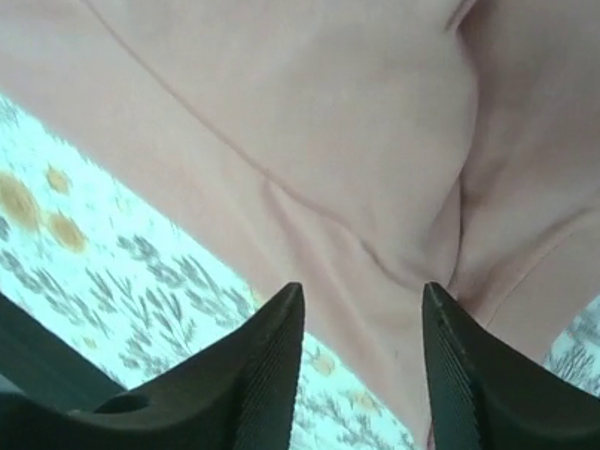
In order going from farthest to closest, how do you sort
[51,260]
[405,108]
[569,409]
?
1. [51,260]
2. [405,108]
3. [569,409]

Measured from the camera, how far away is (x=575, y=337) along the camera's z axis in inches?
8.47

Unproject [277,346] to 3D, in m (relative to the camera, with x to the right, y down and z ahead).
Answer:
(-0.004, 0.022, 0.107)

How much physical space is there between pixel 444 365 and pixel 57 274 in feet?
1.139

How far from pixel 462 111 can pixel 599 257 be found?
0.225 feet

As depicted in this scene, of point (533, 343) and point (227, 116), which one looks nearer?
point (533, 343)

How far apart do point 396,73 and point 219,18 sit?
7.5 centimetres

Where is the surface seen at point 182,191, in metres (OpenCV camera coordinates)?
(-0.056, -0.016, 0.291)

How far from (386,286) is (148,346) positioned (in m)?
0.196

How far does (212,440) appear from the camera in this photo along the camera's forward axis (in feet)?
0.216

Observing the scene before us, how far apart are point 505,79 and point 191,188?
0.160m

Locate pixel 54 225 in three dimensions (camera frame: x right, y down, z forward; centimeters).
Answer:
(-14.7, 0.0, 36.9)

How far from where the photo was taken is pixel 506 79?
0.592ft

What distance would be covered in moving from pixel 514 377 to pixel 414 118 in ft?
0.447

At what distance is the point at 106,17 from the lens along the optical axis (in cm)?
25.9

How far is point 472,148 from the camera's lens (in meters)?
0.199

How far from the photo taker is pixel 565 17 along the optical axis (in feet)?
0.533

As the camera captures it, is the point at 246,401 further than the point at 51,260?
No

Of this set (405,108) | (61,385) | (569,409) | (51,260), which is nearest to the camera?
(569,409)

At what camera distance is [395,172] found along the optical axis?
22.1 cm

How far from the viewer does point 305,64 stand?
0.716 ft

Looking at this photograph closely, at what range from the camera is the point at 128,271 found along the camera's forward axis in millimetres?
353

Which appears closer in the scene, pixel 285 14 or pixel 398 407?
pixel 285 14
